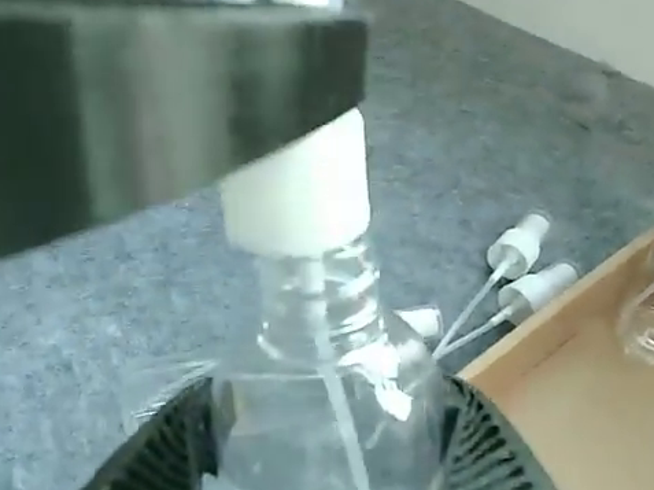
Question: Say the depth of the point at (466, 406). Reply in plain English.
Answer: The distance between the lens and the point at (466, 406) is 11.0 cm.

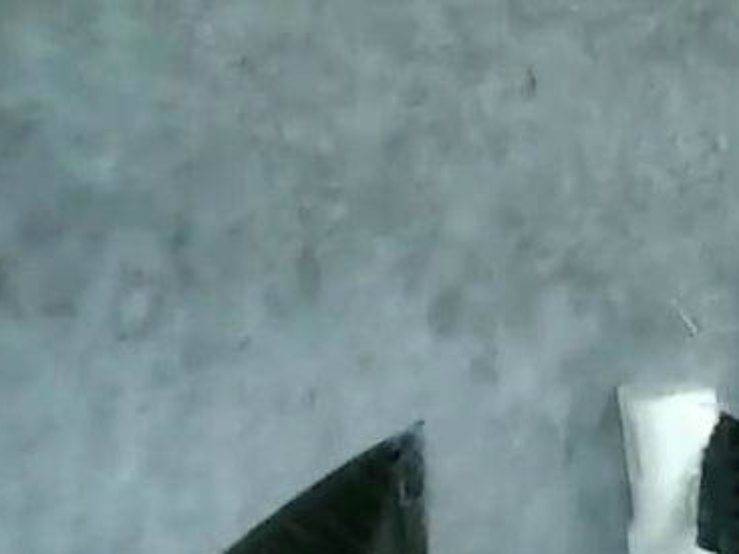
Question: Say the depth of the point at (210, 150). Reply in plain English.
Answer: The distance between the lens and the point at (210, 150) is 16.5 cm.

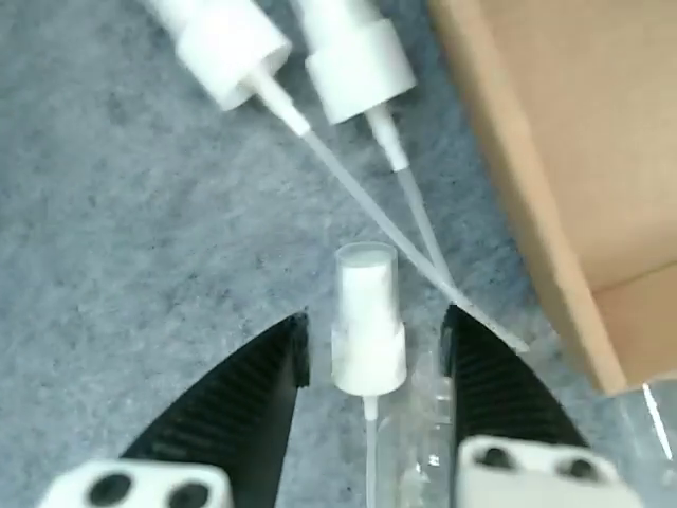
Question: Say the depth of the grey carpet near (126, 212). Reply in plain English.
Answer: The distance between the lens and the grey carpet near (126, 212) is 14.0 cm.

